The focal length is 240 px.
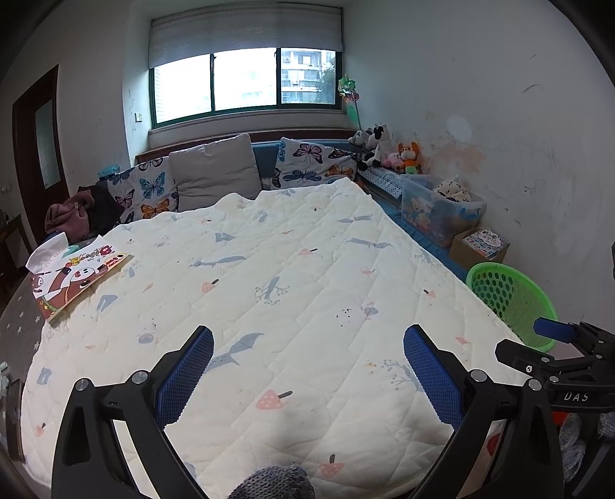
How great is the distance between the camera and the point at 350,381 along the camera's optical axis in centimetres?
22.0

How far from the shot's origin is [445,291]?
330 mm

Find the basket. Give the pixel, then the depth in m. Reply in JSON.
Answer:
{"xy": [507, 296], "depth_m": 0.440}

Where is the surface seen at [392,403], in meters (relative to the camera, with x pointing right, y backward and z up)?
(0.086, -0.195, -0.142)

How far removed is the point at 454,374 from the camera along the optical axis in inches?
2.64

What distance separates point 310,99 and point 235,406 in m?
2.699

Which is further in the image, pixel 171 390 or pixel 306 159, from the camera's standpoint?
pixel 306 159

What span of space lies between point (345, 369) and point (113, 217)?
1787 mm

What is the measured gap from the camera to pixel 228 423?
17.9 centimetres

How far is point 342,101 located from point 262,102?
0.854 metres

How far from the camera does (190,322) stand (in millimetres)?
285

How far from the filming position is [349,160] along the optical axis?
1.622m

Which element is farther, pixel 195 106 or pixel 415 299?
pixel 195 106

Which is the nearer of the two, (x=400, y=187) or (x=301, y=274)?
(x=301, y=274)

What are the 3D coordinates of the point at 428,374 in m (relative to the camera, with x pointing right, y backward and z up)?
(0.051, -0.082, -0.048)

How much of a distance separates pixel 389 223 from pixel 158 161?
1.587 metres

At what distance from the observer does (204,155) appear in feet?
4.510

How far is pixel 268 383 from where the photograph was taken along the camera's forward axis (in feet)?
0.723
